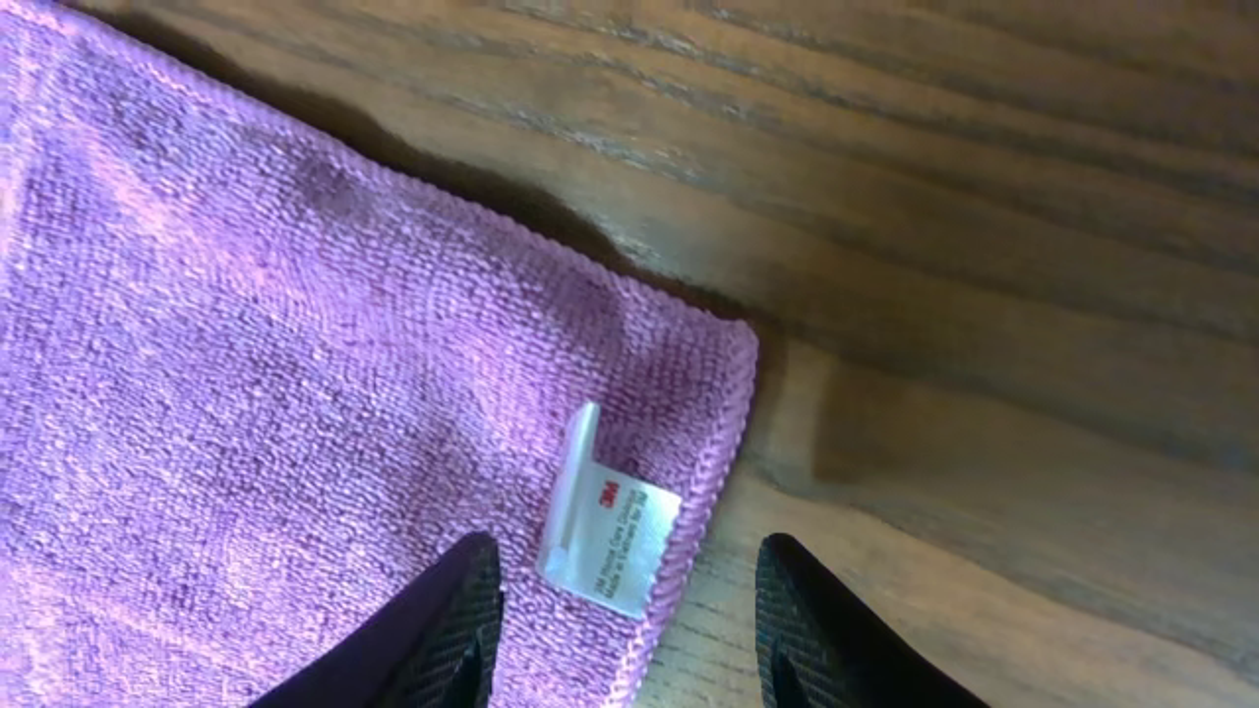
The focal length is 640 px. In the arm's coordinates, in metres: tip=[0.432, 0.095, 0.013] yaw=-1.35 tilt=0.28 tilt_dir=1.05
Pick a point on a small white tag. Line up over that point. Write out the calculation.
Small white tag: at (614, 512)
Spot straight below the gripper: (645, 523)
Error right in the image: about -0.006 m
Error up in the image: about 0.001 m
Image right, in the arm's axes = (cos(yaw), sin(yaw)) = (cos(-1.35), sin(-1.35)) = (0.219, -0.976)
Image up, in the arm's axes = (-sin(yaw), cos(yaw)) = (0.976, 0.219)
Move = error right * image right + error up * image up = -0.006 * (0.219, -0.976) + 0.001 * (0.976, 0.219) = (0.000, 0.006) m
New position = tip + move = (0.432, 0.095) + (0.000, 0.006) = (0.432, 0.101) m
Length of the move = sqrt(0.000^2 + 0.006^2) = 0.006 m
Lined up already (within 0.02 m)? 0.006 < 0.02, so yes
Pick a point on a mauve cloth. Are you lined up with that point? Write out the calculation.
Mauve cloth: at (307, 351)
Spot straight below the gripper: (645, 523)
Error right in the image: about -0.068 m
Error up in the image: about 0.027 m
Image right, in the arm's axes = (cos(yaw), sin(yaw)) = (cos(-1.35), sin(-1.35)) = (0.219, -0.976)
Image up, in the arm's axes = (-sin(yaw), cos(yaw)) = (0.976, 0.219)
Move = error right * image right + error up * image up = -0.068 * (0.219, -0.976) + 0.027 * (0.976, 0.219) = (0.011, 0.072) m
New position = tip + move = (0.432, 0.095) + (0.011, 0.072) = (0.443, 0.167) m
Length of the move = sqrt(0.011^2 + 0.072^2) = 0.073 m
Lined up (within 0.02 m)? 0.073 >= 0.02, so no
